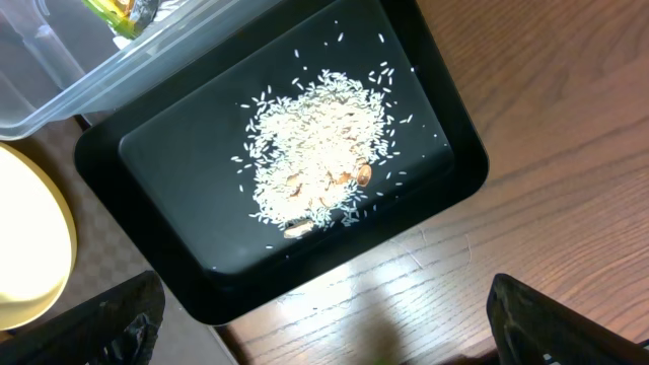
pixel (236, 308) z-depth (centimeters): 29
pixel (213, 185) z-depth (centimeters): 29
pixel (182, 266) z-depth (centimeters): 29
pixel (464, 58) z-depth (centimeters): 26
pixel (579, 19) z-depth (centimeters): 25
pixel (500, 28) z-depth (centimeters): 26
